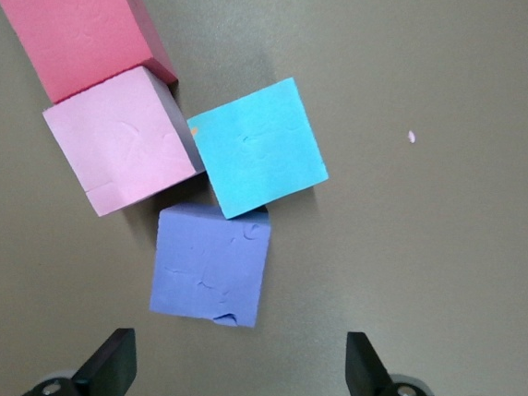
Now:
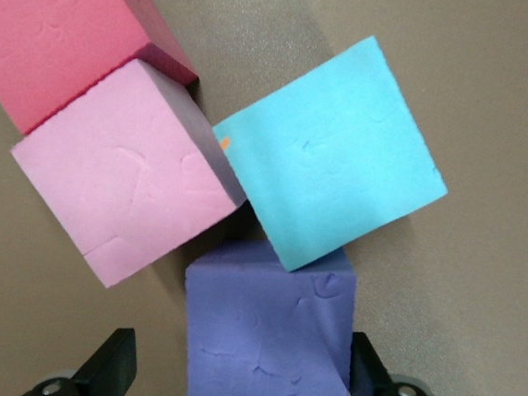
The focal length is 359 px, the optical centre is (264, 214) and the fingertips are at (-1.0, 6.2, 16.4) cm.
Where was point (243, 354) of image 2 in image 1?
[192, 272]
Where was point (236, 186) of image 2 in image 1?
[198, 160]
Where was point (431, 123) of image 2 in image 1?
[336, 137]
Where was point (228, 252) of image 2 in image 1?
[188, 207]
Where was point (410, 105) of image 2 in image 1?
[311, 122]
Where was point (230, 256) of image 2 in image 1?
[190, 209]
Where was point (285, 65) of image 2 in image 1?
[242, 81]
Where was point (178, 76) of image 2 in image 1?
[164, 77]
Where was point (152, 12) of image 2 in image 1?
[151, 29]
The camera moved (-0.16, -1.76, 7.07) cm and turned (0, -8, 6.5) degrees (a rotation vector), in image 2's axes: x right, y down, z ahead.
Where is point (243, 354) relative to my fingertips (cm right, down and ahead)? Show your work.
Same point in image 1: (192, 272)
Lens distortion: small
With the camera's turn undone = (192, 272) rotated by (0, 8, -6.5) degrees = (250, 276)
Disparity in y = 276 − 354 = -78 px
Pixels from centre = 276 − 214 = 62 px
Depth = (focal length × move down − pixels from centre × move ahead) / disparity = (359 × (-1.76) − 62 × 7.07) / (-78) = (-631.84 − 438.34) / (-78) = -1070.18 / (-78) = 13.7 cm
Right of the camera = (x − centre x) × depth / focal length = (243 − 264) × 13.7 / 359 = -0.8 cm
Down from the camera = (y − centre y) × depth / focal length = (354 − 214) × 13.7 / 359 = 5.3 cm
Offset = (right, down, depth) − fingertips = (-0.8, 5.3, 13.7) − (-1.0, 6.2, 16.4) = (0.2, -0.9, -2.7) cm
Would closing now pinch that exact spot? maybe
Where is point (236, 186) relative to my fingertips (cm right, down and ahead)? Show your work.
Same point in image 1: (198, 160)
Lens distortion: small
With the camera's turn undone = (198, 160) rotated by (0, 8, -6.5) degrees = (243, 166)
Disparity in y = 166 − 186 = -20 px
Pixels from centre = 166 − 214 = -48 px
Depth = (focal length × move down − pixels from centre × move ahead) / disparity = (359 × (-1.76) − (-48) × 7.07) / (-20) = (-631.84 − (-339.36)) / (-20) = -292.48 / (-20) = 14.6 cm
Right of the camera = (x − centre x) × depth / focal length = (236 − 264) × 14.6 / 359 = -1.1 cm
Down from the camera = (y − centre y) × depth / focal length = (186 − 214) × 14.6 / 359 = -1.1 cm
Offset = (right, down, depth) − fingertips = (-1.1, -1.1, 14.6) − (-1.0, 6.2, 16.4) = (-0.1, -7.3, -1.8) cm
Would closing now pinch that exact spot? no
